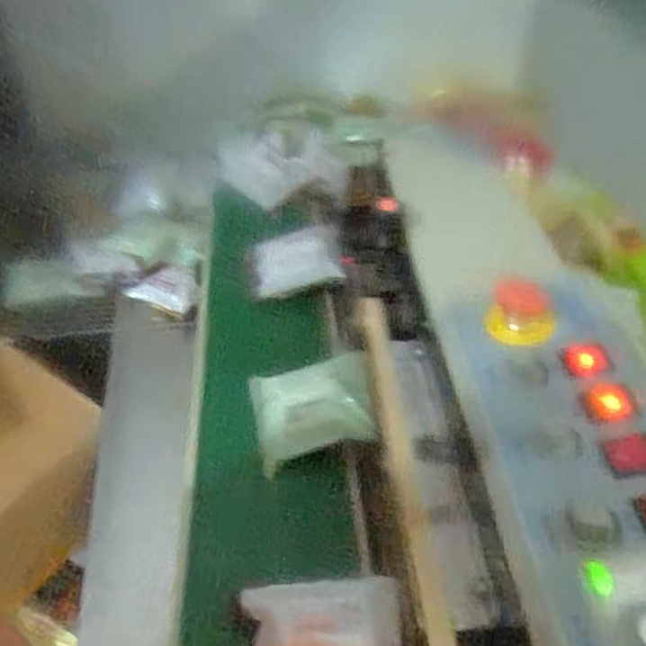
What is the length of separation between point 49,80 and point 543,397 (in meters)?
1.039

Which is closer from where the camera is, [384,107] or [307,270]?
[307,270]

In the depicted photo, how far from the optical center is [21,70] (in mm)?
1087

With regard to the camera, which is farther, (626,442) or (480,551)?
(480,551)

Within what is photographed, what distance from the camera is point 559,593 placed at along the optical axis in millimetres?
310

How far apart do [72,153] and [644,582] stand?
1.135 m

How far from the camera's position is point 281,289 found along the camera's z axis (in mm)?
744

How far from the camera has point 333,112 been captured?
1306 millimetres

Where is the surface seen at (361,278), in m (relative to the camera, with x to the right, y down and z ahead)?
(0.044, -0.051, 0.688)

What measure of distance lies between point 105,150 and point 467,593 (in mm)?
998

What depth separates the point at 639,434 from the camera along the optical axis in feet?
1.183

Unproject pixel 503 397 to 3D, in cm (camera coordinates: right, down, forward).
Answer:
(12.1, 5.0, 40.4)

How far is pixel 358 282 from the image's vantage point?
69.5cm

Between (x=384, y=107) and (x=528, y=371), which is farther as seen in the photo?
(x=384, y=107)

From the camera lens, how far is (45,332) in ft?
2.876

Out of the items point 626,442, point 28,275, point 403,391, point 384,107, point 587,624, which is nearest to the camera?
point 587,624

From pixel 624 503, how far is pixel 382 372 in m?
0.244

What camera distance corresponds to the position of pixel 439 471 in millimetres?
428

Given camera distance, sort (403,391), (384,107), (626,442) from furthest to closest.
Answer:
1. (384,107)
2. (403,391)
3. (626,442)

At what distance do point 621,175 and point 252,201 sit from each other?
1.818 ft

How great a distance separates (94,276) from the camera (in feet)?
3.116

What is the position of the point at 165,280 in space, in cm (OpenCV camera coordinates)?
(-24.3, -6.6, 92.6)

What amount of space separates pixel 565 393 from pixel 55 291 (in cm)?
74.7
